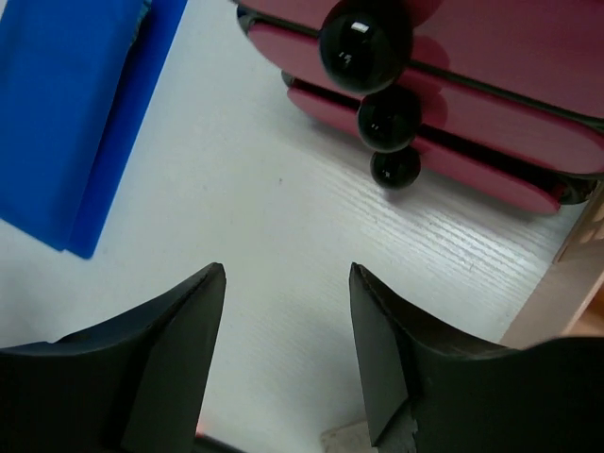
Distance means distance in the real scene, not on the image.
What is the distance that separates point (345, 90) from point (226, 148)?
207 mm

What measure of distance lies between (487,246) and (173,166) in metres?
0.263

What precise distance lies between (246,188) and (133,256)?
12.8cm

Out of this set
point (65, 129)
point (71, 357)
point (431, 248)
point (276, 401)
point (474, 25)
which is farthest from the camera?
point (65, 129)

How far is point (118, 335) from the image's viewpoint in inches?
3.06

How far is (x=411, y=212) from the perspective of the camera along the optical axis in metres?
0.254

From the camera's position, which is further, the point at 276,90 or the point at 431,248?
the point at 276,90

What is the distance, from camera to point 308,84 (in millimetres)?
231

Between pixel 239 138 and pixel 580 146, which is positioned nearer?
pixel 580 146

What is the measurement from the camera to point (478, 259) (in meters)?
0.236

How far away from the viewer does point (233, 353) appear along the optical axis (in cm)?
28.9

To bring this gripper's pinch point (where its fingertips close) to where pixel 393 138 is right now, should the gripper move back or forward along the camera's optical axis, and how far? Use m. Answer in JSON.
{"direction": "forward", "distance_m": 0.019}

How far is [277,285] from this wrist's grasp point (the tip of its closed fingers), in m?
0.136

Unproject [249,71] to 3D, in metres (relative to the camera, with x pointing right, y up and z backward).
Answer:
(-0.045, 0.138, -0.315)

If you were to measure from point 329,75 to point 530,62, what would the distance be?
6.0 centimetres

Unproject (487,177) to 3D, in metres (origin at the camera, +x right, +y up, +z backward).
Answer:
(0.100, 0.029, -0.198)

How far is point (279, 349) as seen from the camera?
0.904 ft

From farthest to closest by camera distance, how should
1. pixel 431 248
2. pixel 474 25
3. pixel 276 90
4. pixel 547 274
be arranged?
pixel 276 90 > pixel 431 248 > pixel 547 274 > pixel 474 25

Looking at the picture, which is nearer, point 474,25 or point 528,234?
point 474,25

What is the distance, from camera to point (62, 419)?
55 mm

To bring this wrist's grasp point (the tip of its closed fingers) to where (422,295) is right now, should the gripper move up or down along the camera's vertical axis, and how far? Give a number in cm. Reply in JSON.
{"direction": "down", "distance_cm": 2.6}

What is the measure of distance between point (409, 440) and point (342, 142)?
23.0 centimetres

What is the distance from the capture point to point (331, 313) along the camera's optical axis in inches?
10.43

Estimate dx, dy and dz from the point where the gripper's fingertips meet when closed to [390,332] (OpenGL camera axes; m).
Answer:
(0.027, -0.007, 0.064)

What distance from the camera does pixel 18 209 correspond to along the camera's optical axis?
0.383m

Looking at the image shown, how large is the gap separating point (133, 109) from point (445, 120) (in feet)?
0.978

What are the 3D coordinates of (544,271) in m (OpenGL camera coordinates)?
(0.147, -0.024, -0.222)
